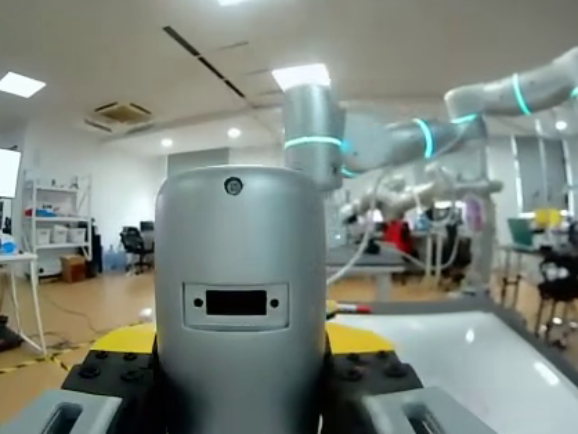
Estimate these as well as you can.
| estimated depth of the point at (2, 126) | 3.0 metres |
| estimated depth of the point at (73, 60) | 2.1 metres |
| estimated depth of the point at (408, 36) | 2.3 metres |
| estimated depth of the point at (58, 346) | 1.5 metres |
